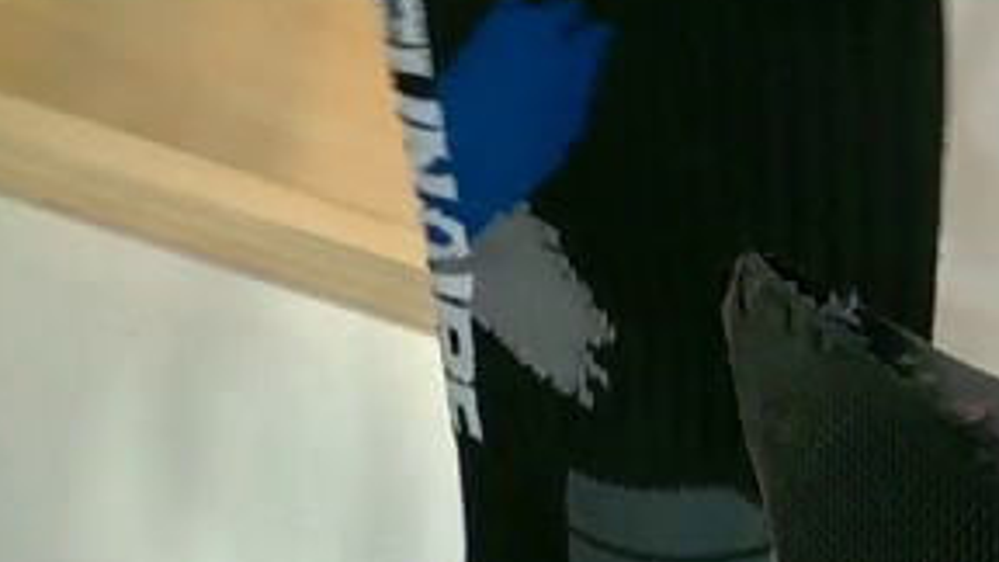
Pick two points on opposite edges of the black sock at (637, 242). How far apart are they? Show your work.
Actual span ≈ 8.5 cm
Edge pixels: (432, 262), (936, 213)
Span in the image = √((936 - 432)² + (262 - 213)²) = 506 px
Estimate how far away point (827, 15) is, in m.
0.19
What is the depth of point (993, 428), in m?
0.09
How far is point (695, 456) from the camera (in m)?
0.23
